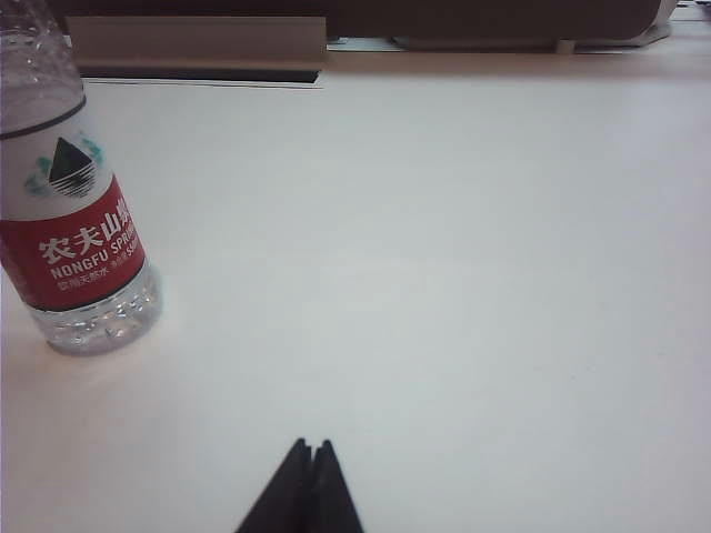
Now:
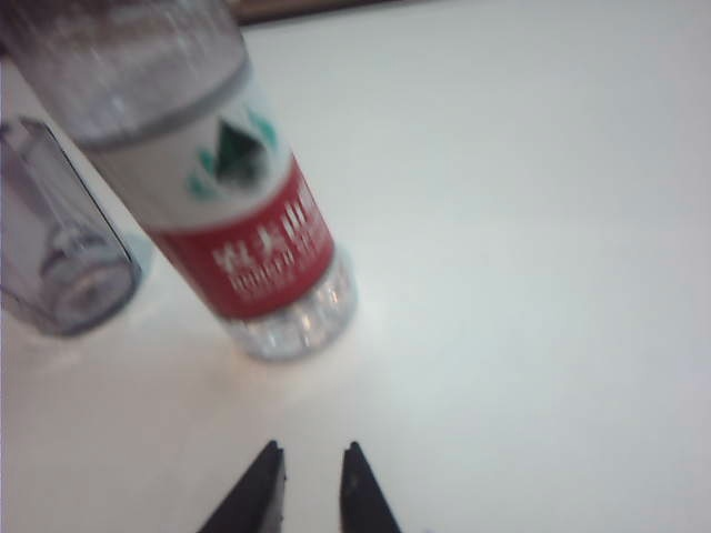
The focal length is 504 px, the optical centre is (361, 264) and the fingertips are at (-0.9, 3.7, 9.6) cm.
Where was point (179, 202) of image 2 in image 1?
[17, 199]
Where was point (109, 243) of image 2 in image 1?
out of view
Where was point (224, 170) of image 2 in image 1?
[58, 178]
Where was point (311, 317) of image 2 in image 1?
[119, 313]
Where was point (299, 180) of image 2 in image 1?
[118, 196]
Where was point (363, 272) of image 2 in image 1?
[170, 286]
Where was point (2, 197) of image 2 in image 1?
out of view
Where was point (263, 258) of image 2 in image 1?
[82, 252]
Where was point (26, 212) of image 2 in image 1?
out of view
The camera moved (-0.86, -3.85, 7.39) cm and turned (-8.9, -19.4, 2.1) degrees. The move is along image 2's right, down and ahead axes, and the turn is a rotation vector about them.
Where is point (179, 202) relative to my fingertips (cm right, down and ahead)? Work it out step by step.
In image 1: (17, 199)
Lens distortion: small
Without the rotation = (17, 199) rotated by (8.9, 19.4, -2.1) degrees = (218, 141)
Disparity in y = 141 - 202 = -61 px
Pixels from centre = 141 - 264 = -123 px
Depth = (focal length × move down - pixels from centre × move ahead) / disparity = (504 × (-3.85) - (-123) × 7.39) / (-61) = (-1940.4 - (-908.97)) / (-61) = -1031.43 / (-61) = 16.9 cm
Right of the camera = (x - centre x) × depth / focal length = (179 - 361) × 16.9 / 504 = -6.1 cm
Down from the camera = (y - centre y) × depth / focal length = (202 - 264) × 16.9 / 504 = -2.1 cm
Offset = (right, down, depth) - fingertips = (-6.1, -2.1, 16.9) - (-0.9, 3.7, 9.6) = (-5.2, -5.8, 7.3) cm
Between the fingers? no
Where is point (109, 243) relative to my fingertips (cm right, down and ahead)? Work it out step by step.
In image 1: out of view, so can't triangulate
Depth ≈ 29.1 cm
Right of the camera = (x - centre x) × depth / focal length = (109 - 361) × 29.1 / 504 = -14.6 cm
Down from the camera = (y - centre y) × depth / focal length = (243 - 264) × 29.1 / 504 = -1.2 cm
Offset = (right, down, depth) - fingertips = (-14.6, -1.2, 29.1) - (-0.9, 3.7, 9.6) = (-13.7, -4.9, 19.5) cm
Between the fingers? no
